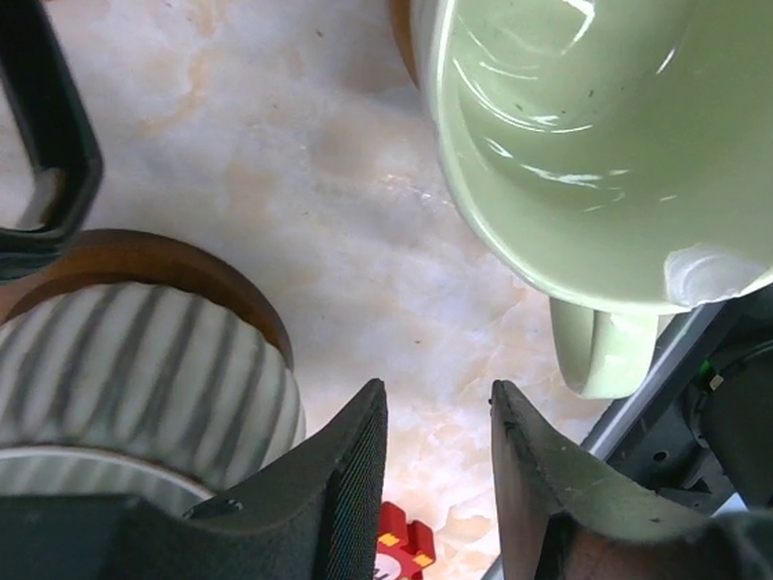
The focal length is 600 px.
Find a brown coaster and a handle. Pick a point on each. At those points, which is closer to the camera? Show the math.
Brown coaster: pixel (118, 256), depth ≈ 18.9 cm
Handle: pixel (606, 340), depth ≈ 13.0 cm
Depths: 13.0 < 18.9
Closer to the camera: handle
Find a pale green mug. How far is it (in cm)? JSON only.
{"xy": [683, 126], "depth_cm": 15.7}
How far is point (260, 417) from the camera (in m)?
0.168
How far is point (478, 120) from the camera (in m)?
0.177
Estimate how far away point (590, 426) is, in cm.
27.3
